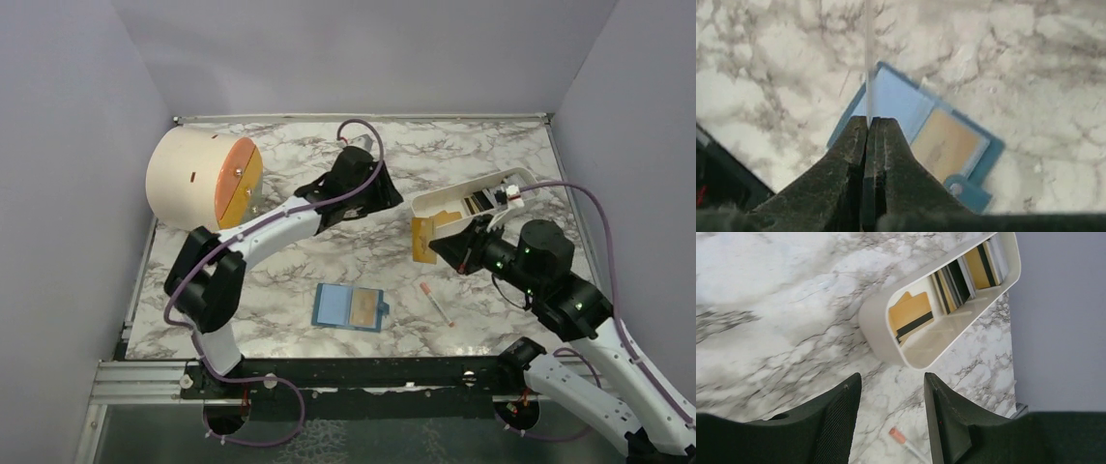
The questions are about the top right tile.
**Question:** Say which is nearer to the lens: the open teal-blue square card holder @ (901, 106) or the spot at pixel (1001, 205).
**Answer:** the spot at pixel (1001, 205)

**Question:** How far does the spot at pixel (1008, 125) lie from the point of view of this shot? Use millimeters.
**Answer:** 406 millimeters

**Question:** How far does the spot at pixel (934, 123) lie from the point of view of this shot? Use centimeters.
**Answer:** 43.3 centimeters

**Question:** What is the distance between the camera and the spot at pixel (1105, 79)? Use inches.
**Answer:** 14.6 inches

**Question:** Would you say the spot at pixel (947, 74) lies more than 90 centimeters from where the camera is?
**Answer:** no

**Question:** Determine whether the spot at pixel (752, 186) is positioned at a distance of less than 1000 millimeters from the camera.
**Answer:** yes

